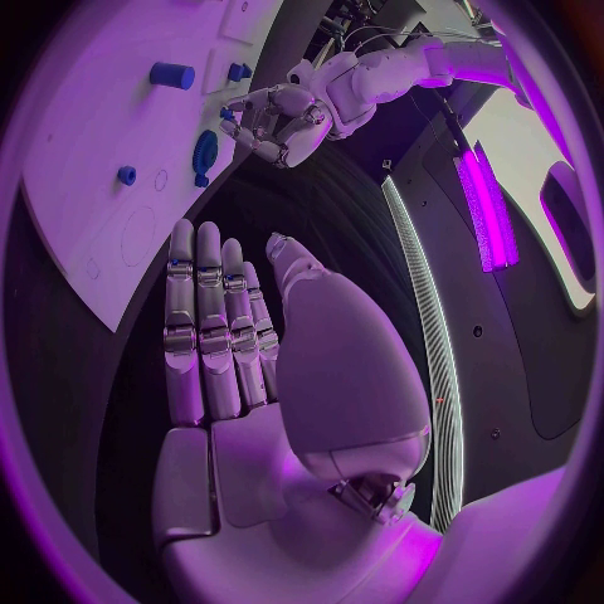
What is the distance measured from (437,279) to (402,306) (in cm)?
61.8

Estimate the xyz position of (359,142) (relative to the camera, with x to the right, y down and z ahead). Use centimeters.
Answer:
(105.8, -218.5, 230.4)

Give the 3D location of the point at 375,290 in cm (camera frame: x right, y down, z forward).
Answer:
(57.7, -6.8, 117.3)

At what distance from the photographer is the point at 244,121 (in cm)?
30.0

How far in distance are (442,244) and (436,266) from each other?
0.710 feet

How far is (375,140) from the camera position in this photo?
87.62 inches

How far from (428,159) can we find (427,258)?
132.5cm

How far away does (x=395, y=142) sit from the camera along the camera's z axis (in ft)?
7.143

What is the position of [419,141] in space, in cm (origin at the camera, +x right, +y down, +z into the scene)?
(203.2, -213.5, 188.5)

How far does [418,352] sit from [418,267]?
0.929 meters

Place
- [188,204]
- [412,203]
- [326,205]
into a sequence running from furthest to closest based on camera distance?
1. [412,203]
2. [326,205]
3. [188,204]

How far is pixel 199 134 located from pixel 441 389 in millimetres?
1972

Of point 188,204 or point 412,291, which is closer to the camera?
point 188,204

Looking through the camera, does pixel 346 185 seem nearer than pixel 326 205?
No

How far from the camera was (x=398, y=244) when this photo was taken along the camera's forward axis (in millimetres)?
2030

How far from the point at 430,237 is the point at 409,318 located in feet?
3.175

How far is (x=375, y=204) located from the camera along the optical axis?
2.053 metres

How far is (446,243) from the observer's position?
1408 mm

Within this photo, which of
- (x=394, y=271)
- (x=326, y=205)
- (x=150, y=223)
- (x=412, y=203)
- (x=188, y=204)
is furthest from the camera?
(x=412, y=203)

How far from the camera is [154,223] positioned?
0.171 m

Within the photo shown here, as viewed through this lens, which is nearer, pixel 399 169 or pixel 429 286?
pixel 429 286

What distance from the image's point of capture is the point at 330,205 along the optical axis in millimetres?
1205

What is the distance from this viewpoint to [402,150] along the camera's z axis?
7.346 feet
